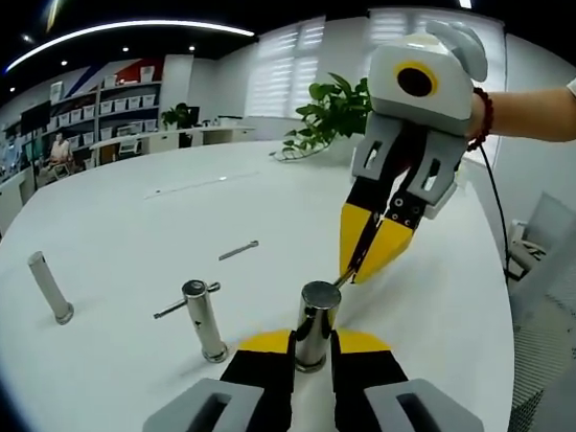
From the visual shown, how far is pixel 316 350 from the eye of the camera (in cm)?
11.0

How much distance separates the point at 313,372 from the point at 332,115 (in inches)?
30.44

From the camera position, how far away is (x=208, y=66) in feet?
14.215

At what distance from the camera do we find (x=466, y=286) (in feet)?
0.655

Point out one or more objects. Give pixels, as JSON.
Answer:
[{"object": "fitted cotter pin", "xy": [178, 308]}]

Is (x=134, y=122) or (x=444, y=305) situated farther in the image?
(x=134, y=122)

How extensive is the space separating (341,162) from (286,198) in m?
0.487

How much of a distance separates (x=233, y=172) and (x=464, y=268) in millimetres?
541

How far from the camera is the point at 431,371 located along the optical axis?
10.8 centimetres

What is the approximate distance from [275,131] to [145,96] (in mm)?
3187

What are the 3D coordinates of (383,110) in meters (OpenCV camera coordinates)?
(0.071, -0.084, 0.146)

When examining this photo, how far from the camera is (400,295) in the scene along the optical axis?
0.623ft

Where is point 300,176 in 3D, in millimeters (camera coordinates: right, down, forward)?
(32, -103, 568)

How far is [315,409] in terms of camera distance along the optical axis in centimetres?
9.3

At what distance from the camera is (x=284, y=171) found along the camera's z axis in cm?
60.2

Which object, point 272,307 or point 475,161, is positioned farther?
point 475,161

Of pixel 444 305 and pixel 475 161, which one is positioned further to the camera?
pixel 475 161

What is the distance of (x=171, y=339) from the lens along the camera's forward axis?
12.8 centimetres
